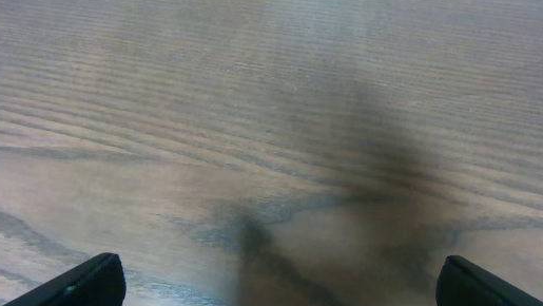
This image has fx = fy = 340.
Q1. Determine whether point (196, 297) is located at a distance greater than 7 cm from the camera. Format: JSON
A1. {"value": true}

Q2. Give me the depth of point (347, 202). (in centimetres) Format: JSON
A2. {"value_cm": 19.6}

Q3. What's the z-distance of point (16, 96) from the camera (centimetres)? Format: JSON
A3. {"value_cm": 23.9}

Q4. Hey, which is nearer the camera, point (241, 93) or point (401, 192)? Format: JSON
A4. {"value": "point (401, 192)"}

Q5. What's the distance between point (241, 93) and point (363, 30) (centimetres)? Format: JSON
A5. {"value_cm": 10.3}

Q6. For my depth test, please say which of point (363, 30) and point (111, 149) is the farther object. Format: JSON
A6. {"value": "point (363, 30)"}

